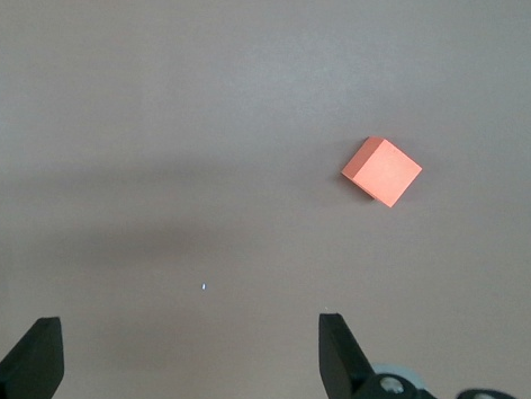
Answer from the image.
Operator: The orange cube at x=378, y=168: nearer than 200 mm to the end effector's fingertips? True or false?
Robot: false
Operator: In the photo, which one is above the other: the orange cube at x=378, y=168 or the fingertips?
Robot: the orange cube at x=378, y=168
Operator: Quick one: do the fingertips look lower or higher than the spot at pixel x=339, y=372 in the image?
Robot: higher
